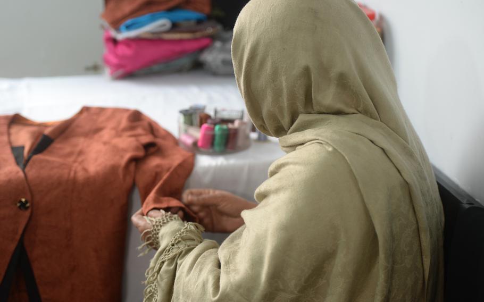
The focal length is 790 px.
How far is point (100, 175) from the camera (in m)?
1.768
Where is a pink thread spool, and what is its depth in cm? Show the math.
Location: (242, 134)
Endpoints: (240, 119), (243, 148)
Span in pixels = sqrt((243 - 240)^2 + (148 - 119)^2) = 29 px
Physical span ≈ 6.9 cm
Distance = focal length * physical span / span in pixels = 790 * 6.9 / 29 = 188.0 cm
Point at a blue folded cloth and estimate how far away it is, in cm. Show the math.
Location: (162, 15)
Endpoints: (119, 26), (205, 15)
Span in pixels = sqrt((205 - 119)^2 + (26 - 15)^2) = 87 px
Physical span ≈ 28.4 cm
Distance = focal length * physical span / span in pixels = 790 * 28.4 / 87 = 257.9 cm
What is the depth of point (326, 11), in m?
1.375
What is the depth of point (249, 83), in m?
1.458
